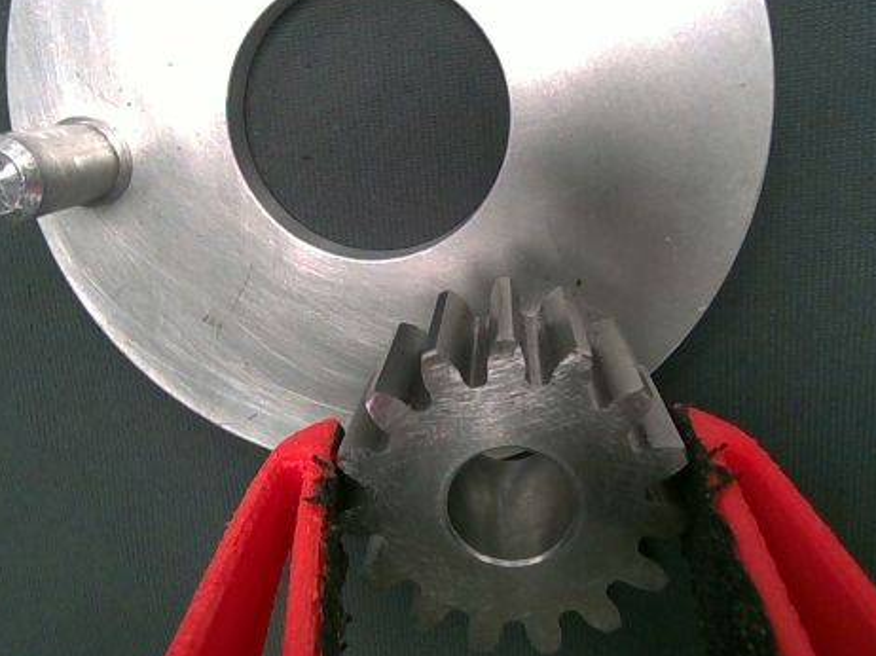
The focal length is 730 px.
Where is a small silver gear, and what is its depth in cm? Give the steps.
Pixel: (514, 446)
Opposite edges: (342, 451), (667, 478)
Apparent span = sqrt((667 - 342)^2 + (478 - 451)^2) = 326 px
True span ≈ 3.7 cm
Distance = focal length * true span / apparent span = 730 * 3.7 / 326 = 8.3 cm
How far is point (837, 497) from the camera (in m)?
0.14
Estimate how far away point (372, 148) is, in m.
0.13
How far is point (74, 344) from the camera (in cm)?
15.1
